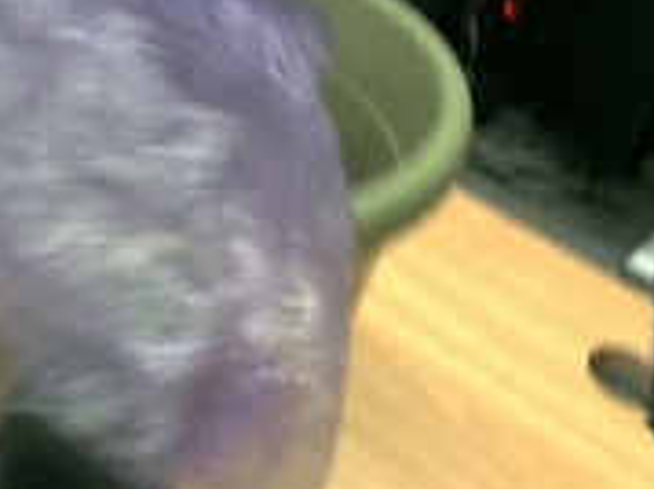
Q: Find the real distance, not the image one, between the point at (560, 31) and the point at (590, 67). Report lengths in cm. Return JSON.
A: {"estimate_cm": 16.6}
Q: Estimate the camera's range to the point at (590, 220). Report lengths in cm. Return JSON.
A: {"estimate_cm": 186.9}
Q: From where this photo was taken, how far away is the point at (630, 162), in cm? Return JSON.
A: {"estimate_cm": 179.0}
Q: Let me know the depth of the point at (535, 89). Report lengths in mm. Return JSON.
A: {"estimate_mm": 2108}
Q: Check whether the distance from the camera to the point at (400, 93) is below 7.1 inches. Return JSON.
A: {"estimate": false}
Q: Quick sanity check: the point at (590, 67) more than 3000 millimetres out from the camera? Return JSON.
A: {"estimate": false}
